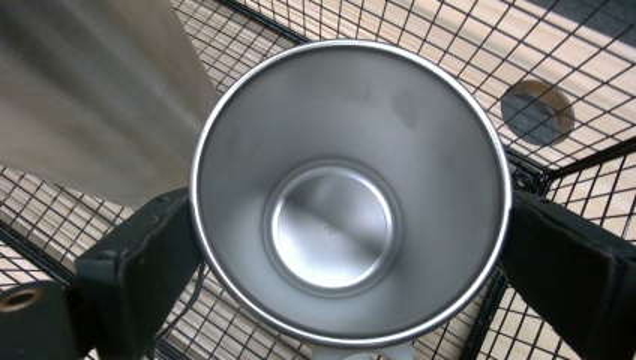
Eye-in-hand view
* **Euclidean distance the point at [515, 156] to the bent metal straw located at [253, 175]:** Not in the image
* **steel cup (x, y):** [348, 186]
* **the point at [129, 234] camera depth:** 0.063 m
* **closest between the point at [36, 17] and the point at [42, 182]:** The point at [36, 17]
